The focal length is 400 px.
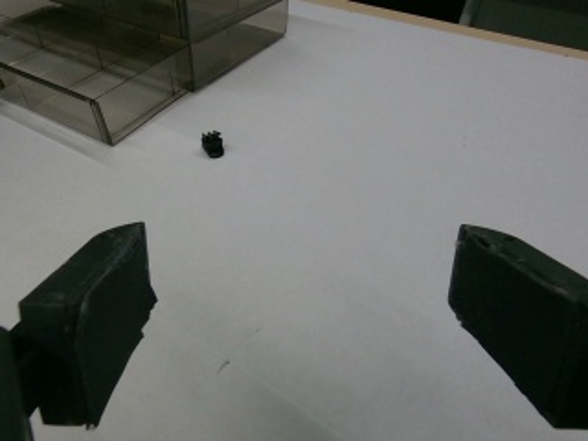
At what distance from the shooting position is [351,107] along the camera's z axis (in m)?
0.281

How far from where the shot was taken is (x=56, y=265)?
0.170 m

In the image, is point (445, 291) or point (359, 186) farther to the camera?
point (359, 186)

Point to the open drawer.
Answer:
(45,68)

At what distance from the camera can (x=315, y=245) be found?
7.44 inches

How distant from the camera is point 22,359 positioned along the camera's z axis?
0.196 feet

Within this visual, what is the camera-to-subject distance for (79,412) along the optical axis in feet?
0.209

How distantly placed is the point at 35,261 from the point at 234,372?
104 mm

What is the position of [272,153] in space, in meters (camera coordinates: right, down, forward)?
(-0.013, -0.040, 0.238)

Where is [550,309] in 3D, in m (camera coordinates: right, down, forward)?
(0.044, 0.015, 0.071)

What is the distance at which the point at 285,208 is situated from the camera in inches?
8.10

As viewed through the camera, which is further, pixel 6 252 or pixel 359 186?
pixel 359 186

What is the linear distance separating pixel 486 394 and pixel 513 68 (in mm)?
290

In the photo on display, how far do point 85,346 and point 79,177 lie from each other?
177 millimetres

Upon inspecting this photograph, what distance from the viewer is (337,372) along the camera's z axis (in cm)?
14.7

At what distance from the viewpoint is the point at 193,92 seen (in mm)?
283

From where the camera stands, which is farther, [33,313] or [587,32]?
[587,32]
